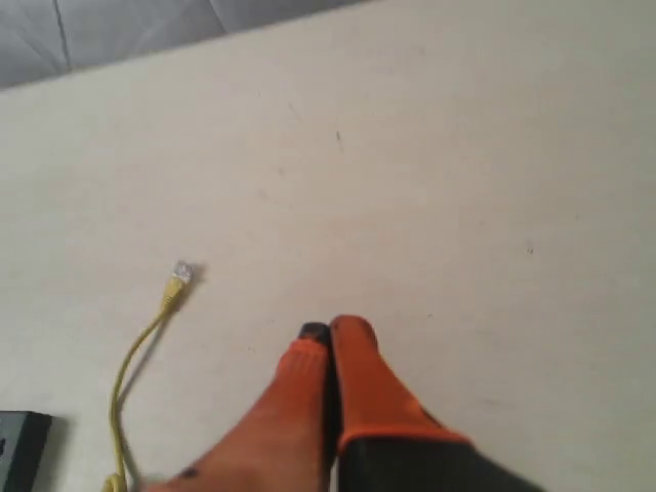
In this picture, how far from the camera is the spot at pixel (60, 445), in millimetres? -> roughly 350 mm
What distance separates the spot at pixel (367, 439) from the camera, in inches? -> roughly 2.8 in
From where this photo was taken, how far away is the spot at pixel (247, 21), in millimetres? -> roughly 684 mm
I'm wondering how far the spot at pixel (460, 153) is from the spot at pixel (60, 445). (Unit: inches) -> roughly 14.1 in
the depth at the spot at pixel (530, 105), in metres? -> roughly 0.405 m
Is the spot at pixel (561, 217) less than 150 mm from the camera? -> no
